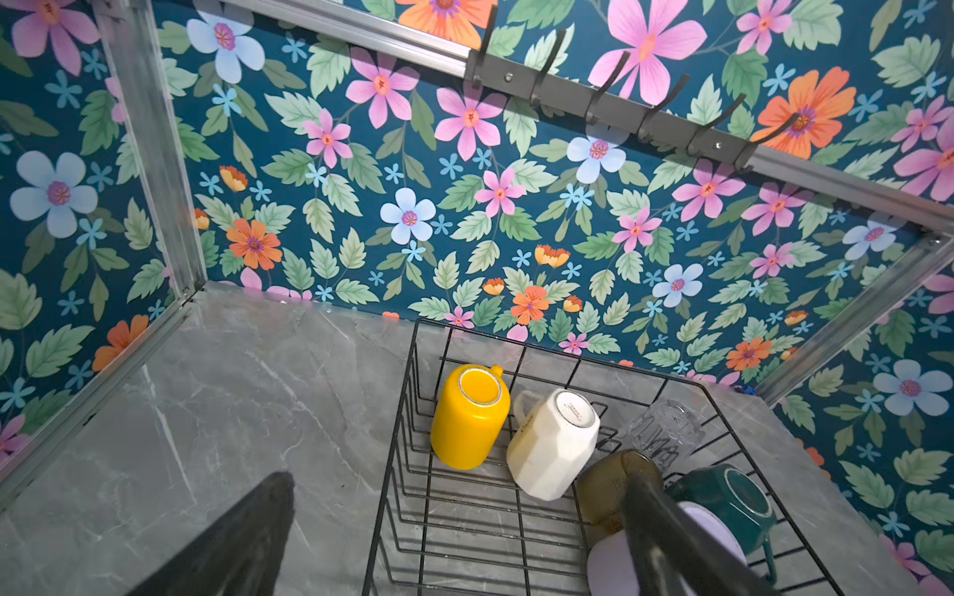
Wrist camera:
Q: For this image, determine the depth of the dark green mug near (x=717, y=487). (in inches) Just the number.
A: 14
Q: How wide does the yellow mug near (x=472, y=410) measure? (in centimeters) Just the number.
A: 8
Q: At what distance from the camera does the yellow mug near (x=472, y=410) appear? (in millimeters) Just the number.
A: 358
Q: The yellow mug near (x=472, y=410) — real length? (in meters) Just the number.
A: 0.12
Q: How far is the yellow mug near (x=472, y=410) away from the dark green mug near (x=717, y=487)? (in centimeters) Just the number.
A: 27
